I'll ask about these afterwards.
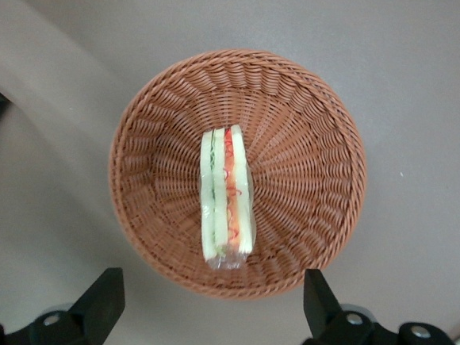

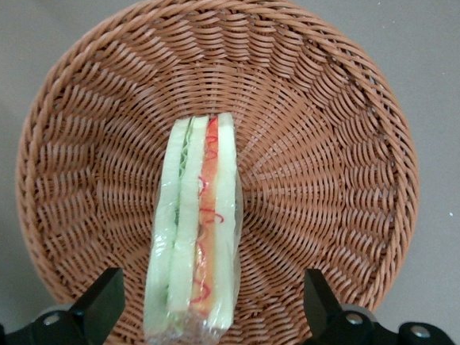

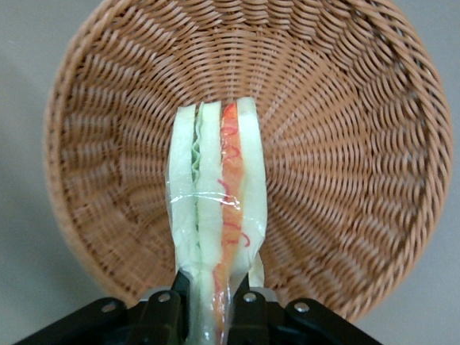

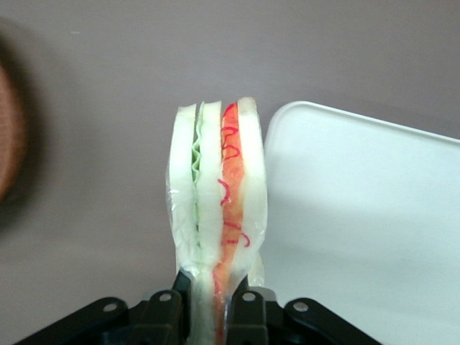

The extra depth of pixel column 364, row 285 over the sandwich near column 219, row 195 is 21 cm.
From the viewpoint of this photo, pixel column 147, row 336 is 9 cm away.
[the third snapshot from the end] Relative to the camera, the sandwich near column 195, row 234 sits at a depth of 18 cm.
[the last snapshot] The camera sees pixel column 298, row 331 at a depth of 10 cm.
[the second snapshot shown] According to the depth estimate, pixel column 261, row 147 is 25 cm from the camera.
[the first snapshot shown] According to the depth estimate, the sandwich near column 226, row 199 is 31 cm from the camera.
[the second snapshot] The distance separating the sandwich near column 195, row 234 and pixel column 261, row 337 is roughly 14 cm.
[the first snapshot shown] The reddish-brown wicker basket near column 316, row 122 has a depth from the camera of 35 cm.
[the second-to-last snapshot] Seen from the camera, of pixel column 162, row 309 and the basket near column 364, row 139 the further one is the basket near column 364, row 139.
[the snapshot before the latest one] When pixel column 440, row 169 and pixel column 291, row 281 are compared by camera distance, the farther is pixel column 291, row 281.
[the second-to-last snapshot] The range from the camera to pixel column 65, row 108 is 23 cm.
